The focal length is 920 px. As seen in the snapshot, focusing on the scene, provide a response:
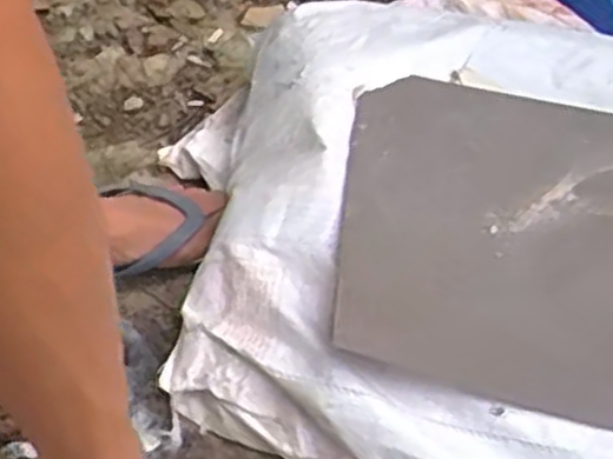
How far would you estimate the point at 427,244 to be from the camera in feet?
2.65

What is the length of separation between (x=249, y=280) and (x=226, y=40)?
0.45 meters

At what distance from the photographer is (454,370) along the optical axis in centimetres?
75.5

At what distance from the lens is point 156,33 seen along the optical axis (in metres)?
1.15

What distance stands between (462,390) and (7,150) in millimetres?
557

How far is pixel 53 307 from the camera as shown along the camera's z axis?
0.983 feet

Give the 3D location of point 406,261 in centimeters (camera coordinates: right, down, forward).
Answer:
(8.0, 2.7, 79.1)

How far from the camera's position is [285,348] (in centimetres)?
75.4

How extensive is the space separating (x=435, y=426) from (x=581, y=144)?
0.33 m

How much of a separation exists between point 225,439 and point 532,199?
34.2 centimetres

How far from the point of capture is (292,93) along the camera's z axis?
887 millimetres

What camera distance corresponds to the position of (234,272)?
0.80 metres

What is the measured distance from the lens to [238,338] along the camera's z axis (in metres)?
0.77

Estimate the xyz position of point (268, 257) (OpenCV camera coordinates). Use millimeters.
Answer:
(-35, 24, 795)

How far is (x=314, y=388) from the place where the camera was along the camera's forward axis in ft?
2.42

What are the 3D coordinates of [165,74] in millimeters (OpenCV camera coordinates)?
(-174, -190, 1111)
